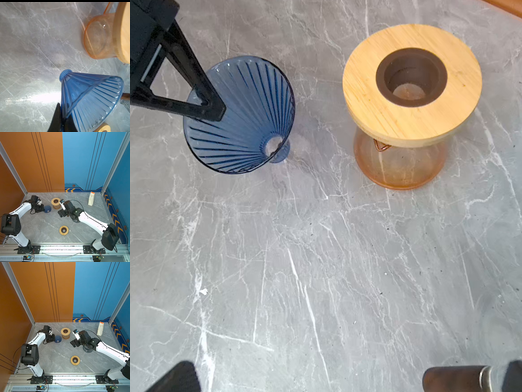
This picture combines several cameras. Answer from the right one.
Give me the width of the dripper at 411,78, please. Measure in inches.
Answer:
4.3 inches.
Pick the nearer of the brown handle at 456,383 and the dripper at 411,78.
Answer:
The brown handle.
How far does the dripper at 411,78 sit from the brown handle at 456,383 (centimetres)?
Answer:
23.4 centimetres.
